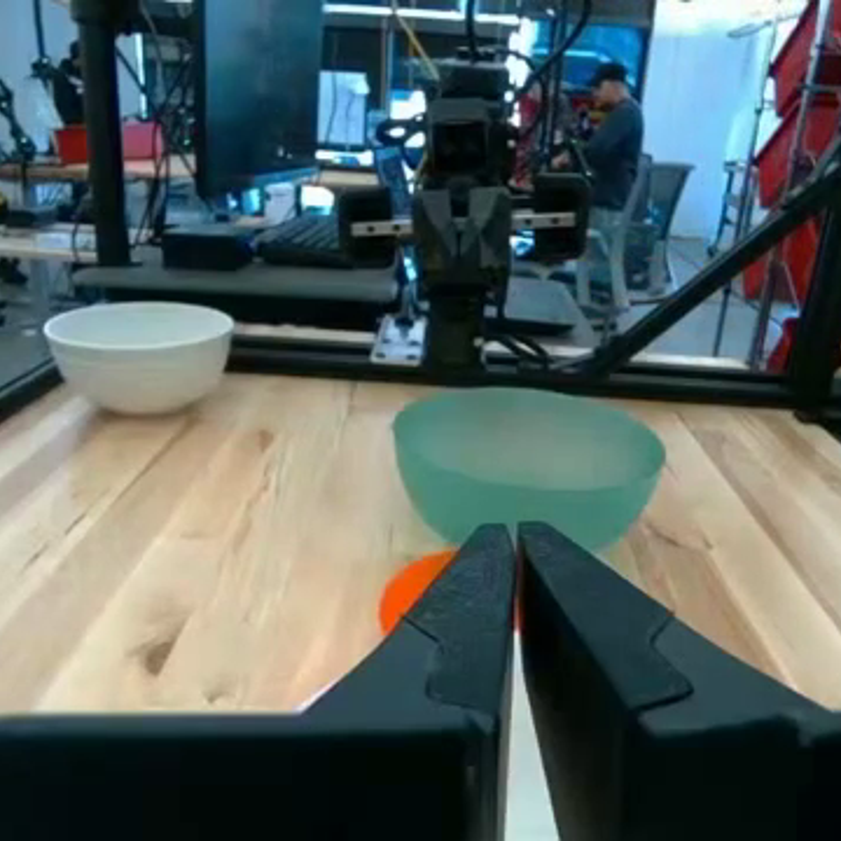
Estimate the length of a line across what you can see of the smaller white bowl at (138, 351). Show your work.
Physical size ≈ 13.2 cm
Edges: (54, 357), (227, 357)
Size in pixels = 227 − 54 = 173 px
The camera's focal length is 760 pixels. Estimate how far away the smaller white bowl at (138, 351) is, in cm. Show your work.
Distance from the camera = focal length × physical size ÷ size in pixels = 760 × 13.2 ÷ 173 = 58.0 cm
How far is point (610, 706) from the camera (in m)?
0.064
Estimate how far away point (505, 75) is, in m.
0.606
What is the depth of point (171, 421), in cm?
63.2
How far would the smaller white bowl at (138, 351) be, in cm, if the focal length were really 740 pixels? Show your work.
Distance from the camera = focal length × physical size ÷ size in pixels = 740 × 13.2 ÷ 173 = 56.5 cm
